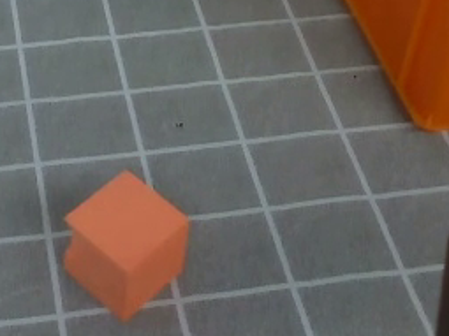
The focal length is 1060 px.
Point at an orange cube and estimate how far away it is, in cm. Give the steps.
Location: (124, 257)
Edge pixels: (83, 284), (166, 201)
Size in pixels = √((166 - 83)² + (284 - 201)²) = 117 px
True size ≈ 5.0 cm
Distance = focal length × true size / size in pixels = 1060 × 5.0 / 117 = 45.3 cm
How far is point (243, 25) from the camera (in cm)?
57.9
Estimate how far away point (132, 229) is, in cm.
43.0
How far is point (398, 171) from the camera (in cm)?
50.6
